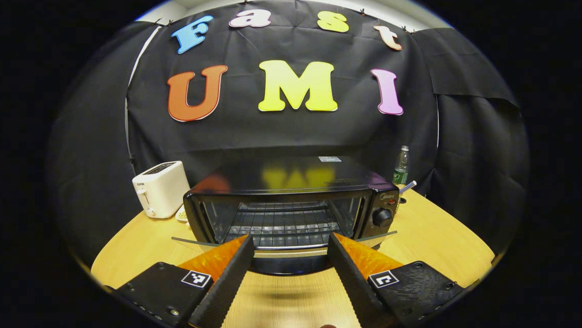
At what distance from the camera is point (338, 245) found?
116 millimetres

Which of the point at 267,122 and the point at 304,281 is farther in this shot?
the point at 267,122

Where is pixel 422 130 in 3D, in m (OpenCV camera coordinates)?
(0.699, -0.216, 0.644)

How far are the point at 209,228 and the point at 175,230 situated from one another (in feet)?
0.77

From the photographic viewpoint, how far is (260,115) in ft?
1.95

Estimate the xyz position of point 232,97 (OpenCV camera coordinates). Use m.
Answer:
(-0.230, -0.302, 0.565)

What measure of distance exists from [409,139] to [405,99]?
24.1 cm

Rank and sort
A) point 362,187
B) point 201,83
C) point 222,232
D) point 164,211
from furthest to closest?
point 201,83 → point 164,211 → point 222,232 → point 362,187

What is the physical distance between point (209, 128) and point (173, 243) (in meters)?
0.49

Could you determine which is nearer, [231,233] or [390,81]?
[231,233]

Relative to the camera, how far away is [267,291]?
184 millimetres

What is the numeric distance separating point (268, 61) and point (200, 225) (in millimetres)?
682

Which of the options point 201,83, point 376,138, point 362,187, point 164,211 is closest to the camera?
point 362,187

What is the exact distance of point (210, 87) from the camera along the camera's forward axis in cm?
54.1

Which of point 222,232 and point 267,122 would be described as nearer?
point 222,232

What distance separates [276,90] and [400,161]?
0.56 m

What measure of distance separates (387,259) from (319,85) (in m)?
0.68

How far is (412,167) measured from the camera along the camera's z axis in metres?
0.69

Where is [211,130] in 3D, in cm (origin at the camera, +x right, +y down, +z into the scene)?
(-31.8, -15.6, 58.2)

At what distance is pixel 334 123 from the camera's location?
2.070ft

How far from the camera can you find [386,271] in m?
0.06

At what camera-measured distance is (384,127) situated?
0.66 m

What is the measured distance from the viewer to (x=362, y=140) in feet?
2.17
